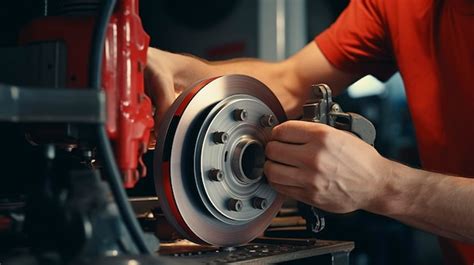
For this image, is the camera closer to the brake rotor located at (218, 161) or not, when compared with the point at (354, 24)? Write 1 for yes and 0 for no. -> 1
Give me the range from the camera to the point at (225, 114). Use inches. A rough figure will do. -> Depth: 63 in.
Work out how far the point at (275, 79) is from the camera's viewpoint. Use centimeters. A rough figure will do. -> Its depth is about 214 cm.
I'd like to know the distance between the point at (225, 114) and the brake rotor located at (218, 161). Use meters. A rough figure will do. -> It comes to 0.08 m.
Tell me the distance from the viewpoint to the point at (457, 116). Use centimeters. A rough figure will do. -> The camera is 188 cm from the point at (457, 116).
